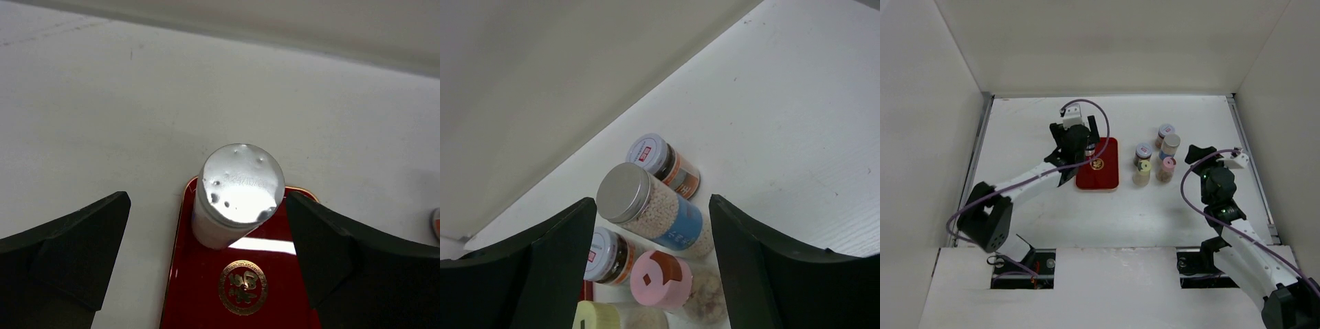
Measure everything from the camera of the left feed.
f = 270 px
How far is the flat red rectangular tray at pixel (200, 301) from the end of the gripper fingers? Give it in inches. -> 7.0 in
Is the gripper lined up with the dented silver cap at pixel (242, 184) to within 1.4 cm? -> No
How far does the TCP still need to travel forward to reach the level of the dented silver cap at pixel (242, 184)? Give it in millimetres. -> 21 mm
